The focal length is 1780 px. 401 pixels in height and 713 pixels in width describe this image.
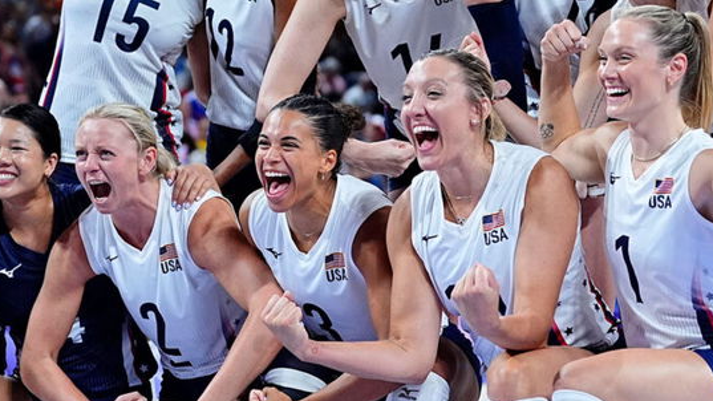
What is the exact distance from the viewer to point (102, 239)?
5.57 meters

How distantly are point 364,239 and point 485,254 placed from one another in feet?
1.79

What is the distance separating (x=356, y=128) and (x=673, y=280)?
1.35 metres

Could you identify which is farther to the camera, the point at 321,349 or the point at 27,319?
the point at 27,319

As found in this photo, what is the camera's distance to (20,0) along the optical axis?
2072 centimetres

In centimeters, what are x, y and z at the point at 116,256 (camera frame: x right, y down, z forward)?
(-74, 17, 555)

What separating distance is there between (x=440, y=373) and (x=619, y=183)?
0.98m

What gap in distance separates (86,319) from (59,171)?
26.2 inches

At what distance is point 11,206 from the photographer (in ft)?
19.1

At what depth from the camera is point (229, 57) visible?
6253 millimetres

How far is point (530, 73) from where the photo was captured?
591 centimetres

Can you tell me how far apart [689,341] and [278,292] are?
124 centimetres

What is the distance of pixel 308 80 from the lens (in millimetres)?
6058

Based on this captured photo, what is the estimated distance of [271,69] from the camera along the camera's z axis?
5802 mm

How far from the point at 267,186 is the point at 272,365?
0.63 metres

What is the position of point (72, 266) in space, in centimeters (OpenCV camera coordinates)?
(-88, 20, 562)

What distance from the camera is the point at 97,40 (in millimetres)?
6310

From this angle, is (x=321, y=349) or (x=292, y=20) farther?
(x=292, y=20)

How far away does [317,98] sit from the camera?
5.27 meters

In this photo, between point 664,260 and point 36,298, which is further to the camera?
point 36,298

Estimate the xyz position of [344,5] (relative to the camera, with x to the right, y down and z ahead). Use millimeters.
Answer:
(-40, -648, 5947)
